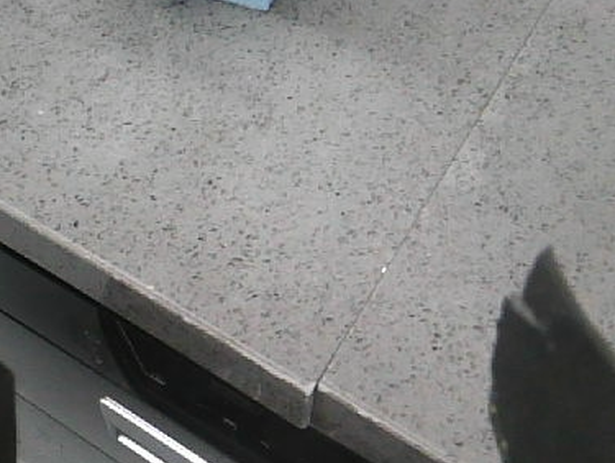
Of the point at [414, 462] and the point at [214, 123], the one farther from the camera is the point at [214, 123].
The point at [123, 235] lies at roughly 34.0 cm from the camera.
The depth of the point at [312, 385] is 31.2 cm.
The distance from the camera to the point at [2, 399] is 11.2 cm.
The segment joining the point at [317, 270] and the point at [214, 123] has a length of 9.0 cm.
